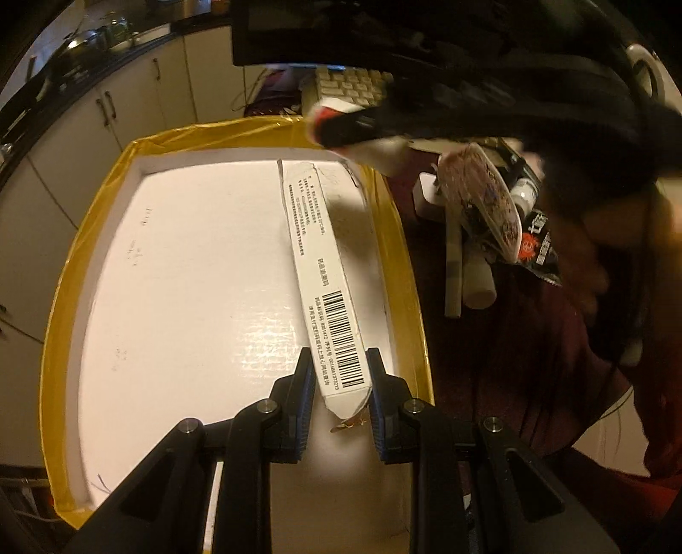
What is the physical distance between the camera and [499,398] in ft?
0.48

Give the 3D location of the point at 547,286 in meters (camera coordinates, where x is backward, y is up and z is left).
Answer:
(-0.200, 0.001, -0.205)

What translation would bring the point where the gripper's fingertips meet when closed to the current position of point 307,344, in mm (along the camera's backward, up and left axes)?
(-14, 3, 18)

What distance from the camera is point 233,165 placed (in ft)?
0.66

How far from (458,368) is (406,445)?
0.347ft

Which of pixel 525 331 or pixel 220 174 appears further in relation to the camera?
pixel 220 174

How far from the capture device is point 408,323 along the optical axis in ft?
0.44

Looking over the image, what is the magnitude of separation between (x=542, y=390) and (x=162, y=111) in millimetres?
1756

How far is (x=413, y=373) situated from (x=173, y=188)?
0.747 feet

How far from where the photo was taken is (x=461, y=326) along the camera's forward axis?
16.6 cm

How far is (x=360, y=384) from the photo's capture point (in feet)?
0.31

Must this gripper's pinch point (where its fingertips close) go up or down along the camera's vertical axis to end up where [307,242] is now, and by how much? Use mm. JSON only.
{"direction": "up", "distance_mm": 55}

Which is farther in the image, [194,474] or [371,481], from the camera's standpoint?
[371,481]

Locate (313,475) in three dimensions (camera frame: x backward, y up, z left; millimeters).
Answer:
(-113, -100, 14)

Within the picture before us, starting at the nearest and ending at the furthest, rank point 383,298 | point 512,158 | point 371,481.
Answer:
point 371,481
point 383,298
point 512,158

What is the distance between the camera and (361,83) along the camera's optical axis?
0.26 meters

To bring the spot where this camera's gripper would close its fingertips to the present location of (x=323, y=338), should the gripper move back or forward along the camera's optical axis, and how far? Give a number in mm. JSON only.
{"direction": "back", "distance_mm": 27}

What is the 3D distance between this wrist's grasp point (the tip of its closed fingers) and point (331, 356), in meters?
0.03

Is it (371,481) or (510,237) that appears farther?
(510,237)

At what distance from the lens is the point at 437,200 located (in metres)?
0.19

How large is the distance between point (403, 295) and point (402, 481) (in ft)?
0.36

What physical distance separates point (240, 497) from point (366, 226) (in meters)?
0.18

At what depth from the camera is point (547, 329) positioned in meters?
0.18

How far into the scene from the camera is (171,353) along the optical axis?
0.419 feet

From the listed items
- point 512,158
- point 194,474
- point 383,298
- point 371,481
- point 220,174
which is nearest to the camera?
point 194,474

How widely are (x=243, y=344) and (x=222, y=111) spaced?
1.64 m

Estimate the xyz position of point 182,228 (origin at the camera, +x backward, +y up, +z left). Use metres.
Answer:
(-0.165, 0.043, 0.116)
